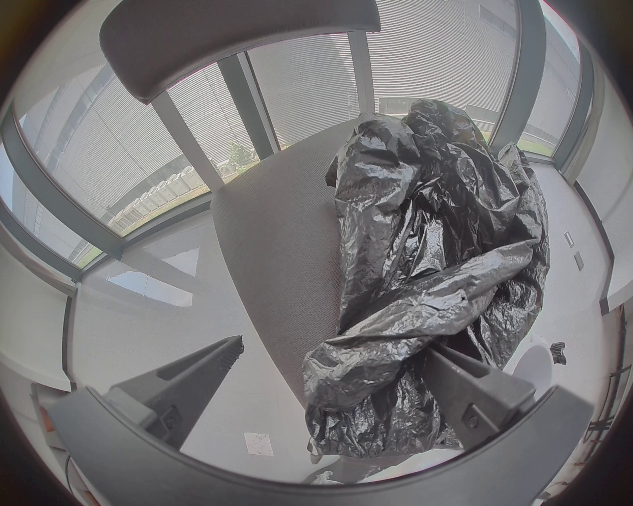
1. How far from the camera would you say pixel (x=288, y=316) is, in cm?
~12.2 cm.
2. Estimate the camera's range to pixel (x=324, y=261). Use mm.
~137 mm.
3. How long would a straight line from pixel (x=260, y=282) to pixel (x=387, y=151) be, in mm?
~138 mm.
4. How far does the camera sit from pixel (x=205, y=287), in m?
~0.638 m.
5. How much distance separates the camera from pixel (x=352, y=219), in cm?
~9.2 cm.
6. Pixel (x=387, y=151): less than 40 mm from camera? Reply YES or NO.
NO.
